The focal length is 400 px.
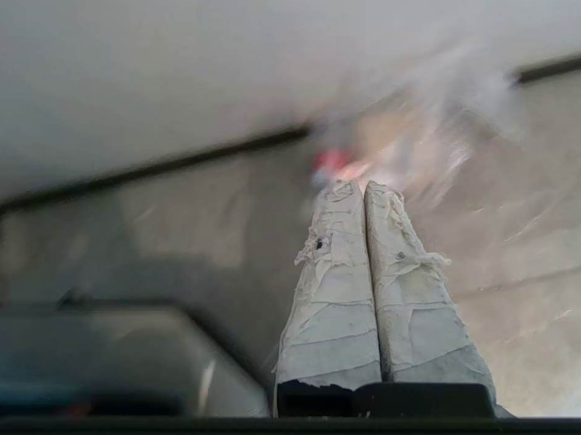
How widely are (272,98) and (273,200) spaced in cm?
20.1

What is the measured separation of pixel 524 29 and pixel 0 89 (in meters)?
0.71

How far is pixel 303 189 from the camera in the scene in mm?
755

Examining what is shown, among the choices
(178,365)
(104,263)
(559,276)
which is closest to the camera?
(178,365)

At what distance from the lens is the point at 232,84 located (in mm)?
579

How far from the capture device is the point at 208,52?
1.643 feet

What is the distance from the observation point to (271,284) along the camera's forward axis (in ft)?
2.39

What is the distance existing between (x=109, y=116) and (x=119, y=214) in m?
0.26

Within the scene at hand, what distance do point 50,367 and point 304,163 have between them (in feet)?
1.64

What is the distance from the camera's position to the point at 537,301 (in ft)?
2.12

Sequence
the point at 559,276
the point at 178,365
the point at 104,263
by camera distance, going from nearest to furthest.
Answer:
1. the point at 178,365
2. the point at 559,276
3. the point at 104,263

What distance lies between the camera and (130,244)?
78.9 centimetres

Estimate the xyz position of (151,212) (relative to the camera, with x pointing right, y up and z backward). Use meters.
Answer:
(-0.265, 0.010, -0.795)

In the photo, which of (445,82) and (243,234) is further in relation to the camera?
(243,234)

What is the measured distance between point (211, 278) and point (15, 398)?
318 millimetres

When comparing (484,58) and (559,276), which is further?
(559,276)

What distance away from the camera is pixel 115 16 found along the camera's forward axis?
0.42m

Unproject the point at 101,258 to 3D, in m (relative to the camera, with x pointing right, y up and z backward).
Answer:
(-0.357, -0.078, -0.792)

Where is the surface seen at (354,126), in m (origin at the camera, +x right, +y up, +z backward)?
(0.112, 0.157, -0.681)

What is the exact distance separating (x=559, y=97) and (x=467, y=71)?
1.116ft

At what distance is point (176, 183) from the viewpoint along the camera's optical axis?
0.80 m

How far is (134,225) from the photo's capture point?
2.610ft

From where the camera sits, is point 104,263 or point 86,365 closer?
point 86,365
